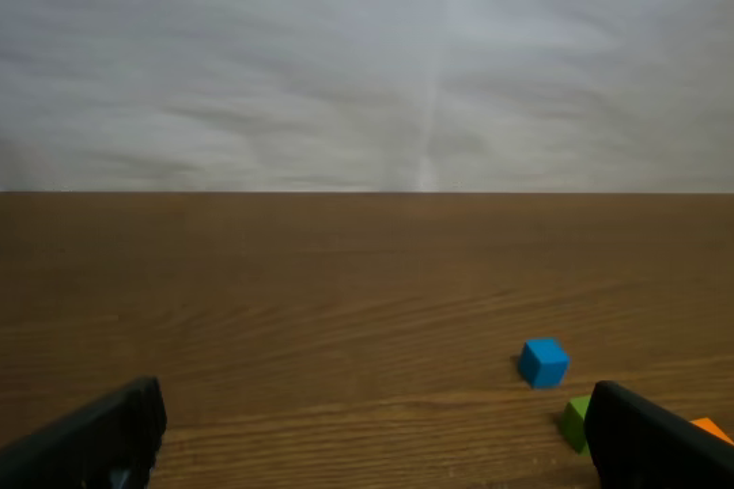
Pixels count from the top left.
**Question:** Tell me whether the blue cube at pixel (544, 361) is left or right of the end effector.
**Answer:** Right.

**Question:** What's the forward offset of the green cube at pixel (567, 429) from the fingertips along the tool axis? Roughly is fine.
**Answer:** ~0.16 m.

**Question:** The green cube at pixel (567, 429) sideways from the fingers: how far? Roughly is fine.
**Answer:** Right by 0.13 m.

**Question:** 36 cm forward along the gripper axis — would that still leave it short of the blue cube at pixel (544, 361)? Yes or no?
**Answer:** No.

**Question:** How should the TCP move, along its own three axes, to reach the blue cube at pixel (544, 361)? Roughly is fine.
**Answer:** Right by 0.12 m, down by 0.16 m, forward by 0.20 m.

